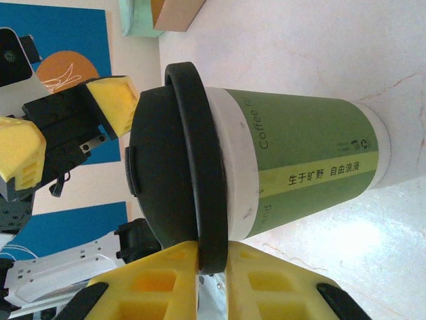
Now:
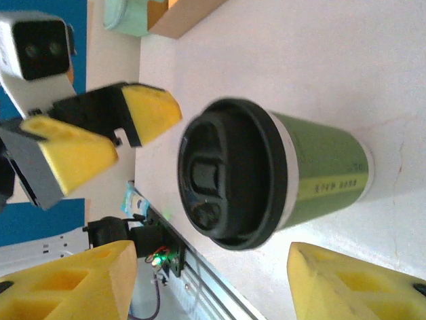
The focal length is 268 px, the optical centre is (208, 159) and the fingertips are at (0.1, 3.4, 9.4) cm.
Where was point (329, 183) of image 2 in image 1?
[312, 170]
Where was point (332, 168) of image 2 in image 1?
[314, 152]
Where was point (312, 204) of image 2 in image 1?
[289, 199]
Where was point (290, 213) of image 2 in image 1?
[256, 213]
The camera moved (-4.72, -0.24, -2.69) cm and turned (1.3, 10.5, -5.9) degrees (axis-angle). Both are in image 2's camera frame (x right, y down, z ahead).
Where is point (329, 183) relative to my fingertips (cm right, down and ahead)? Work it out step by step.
Match in image 1: (312, 170)
Lens distortion: small
Corrected for the turn = (312, 170) rotated by (-1.3, -10.5, 5.9) degrees = (257, 183)
Disparity in x = 257 − 329 = -72 px
Pixels from centre = 257 − 208 = 49 px
Depth = (focal length × move right − pixels from centre × move ahead) ÷ disparity = (268 × (-4.72) − 49 × (-2.69)) ÷ (-72) = (-1264.96 − (-131.81)) ÷ (-72) = -1133.15 ÷ (-72) = 15.7 cm
Right of the camera = (x − centre x) × depth ÷ focal length = (329 − 208) × 15.7 ÷ 268 = 7.1 cm
Down from the camera = (y − centre y) × depth ÷ focal length = (183 − 159) × 15.7 ÷ 268 = 1.4 cm
Offset = (right, down, depth) − fingertips = (7.1, 1.4, 15.7) − (0.1, 3.4, 9.4) = (7.0, -2.0, 6.3) cm
If I closed now, would that point be between the fingertips? no
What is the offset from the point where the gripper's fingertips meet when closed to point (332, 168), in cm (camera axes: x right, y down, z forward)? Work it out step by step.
Match in image 1: (314, 152)
Lens distortion: small
Corrected for the turn = (314, 152) rotated by (-1.3, -10.5, 5.9) degrees = (260, 166)
Disparity in x = 260 − 332 = -72 px
Pixels from centre = 260 − 208 = 52 px
Depth = (focal length × move right − pixels from centre × move ahead) ÷ disparity = (268 × (-4.72) − 52 × (-2.69)) ÷ (-72) = (-1264.96 − (-139.88)) ÷ (-72) = -1125.08 ÷ (-72) = 15.6 cm
Right of the camera = (x − centre x) × depth ÷ focal length = (332 − 208) × 15.6 ÷ 268 = 7.2 cm
Down from the camera = (y − centre y) × depth ÷ focal length = (168 − 159) × 15.6 ÷ 268 = 0.5 cm
Offset = (right, down, depth) − fingertips = (7.2, 0.5, 15.6) − (0.1, 3.4, 9.4) = (7.1, -2.9, 6.2) cm
If I closed now, would that point be between the fingertips? no
